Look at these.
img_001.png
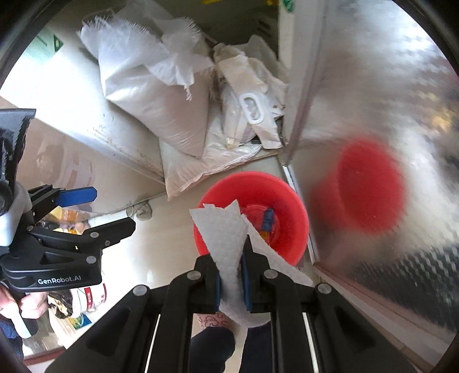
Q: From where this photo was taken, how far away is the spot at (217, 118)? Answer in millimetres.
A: ~429mm
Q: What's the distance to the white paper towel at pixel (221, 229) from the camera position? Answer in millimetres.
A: ~112mm
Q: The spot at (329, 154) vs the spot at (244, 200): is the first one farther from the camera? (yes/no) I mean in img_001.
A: No
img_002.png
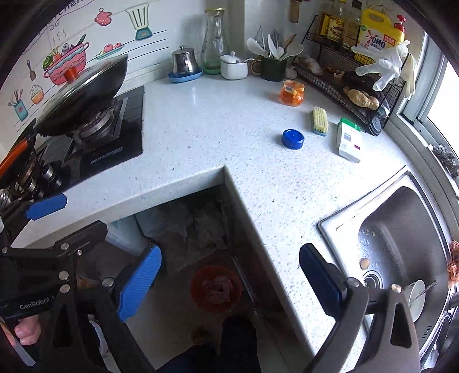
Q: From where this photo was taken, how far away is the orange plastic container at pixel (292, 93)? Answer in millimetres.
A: ~354mm
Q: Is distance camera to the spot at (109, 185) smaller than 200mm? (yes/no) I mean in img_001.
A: No
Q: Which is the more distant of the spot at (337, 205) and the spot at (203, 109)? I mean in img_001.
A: The spot at (203, 109)
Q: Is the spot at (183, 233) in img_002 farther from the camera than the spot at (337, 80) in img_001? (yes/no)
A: Yes
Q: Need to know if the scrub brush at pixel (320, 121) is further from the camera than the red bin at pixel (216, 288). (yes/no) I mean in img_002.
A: No
